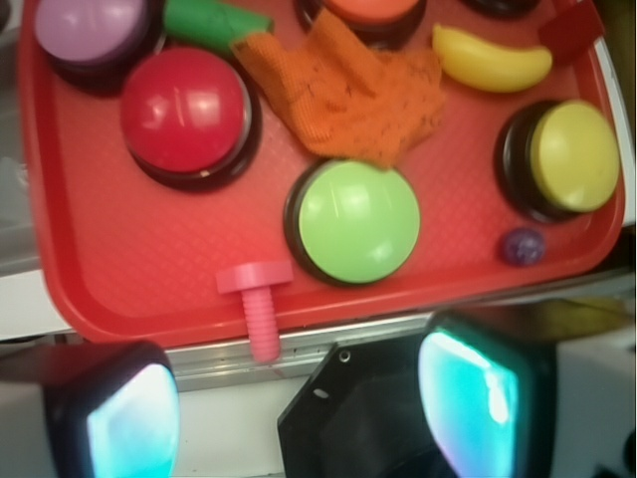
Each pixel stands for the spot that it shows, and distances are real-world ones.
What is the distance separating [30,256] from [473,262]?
0.308 m

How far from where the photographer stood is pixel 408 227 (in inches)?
7.47

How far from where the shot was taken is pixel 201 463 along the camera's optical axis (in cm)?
22.0

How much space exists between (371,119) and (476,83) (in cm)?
9.8

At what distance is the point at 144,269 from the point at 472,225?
0.225m

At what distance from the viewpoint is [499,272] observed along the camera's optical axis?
22.0 cm

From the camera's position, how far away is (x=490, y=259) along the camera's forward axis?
0.228m

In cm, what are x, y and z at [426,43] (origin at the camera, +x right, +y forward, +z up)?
(8.5, 21.5, 13.7)

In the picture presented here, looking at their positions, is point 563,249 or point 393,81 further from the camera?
point 563,249

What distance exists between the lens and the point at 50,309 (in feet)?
0.700

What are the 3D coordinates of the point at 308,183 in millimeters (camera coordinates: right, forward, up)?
(3, 190, 35)

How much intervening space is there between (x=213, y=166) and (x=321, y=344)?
128mm

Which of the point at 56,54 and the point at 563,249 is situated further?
the point at 563,249

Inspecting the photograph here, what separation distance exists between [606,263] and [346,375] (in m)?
0.218

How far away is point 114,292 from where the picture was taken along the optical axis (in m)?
0.213

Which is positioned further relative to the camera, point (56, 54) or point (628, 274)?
point (628, 274)

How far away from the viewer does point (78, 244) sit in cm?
21.0

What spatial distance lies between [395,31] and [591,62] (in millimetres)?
169

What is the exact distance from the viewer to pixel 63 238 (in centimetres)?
20.2

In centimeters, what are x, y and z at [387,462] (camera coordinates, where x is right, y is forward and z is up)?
(3.8, 14.2, -9.8)

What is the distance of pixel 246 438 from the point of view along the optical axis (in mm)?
221
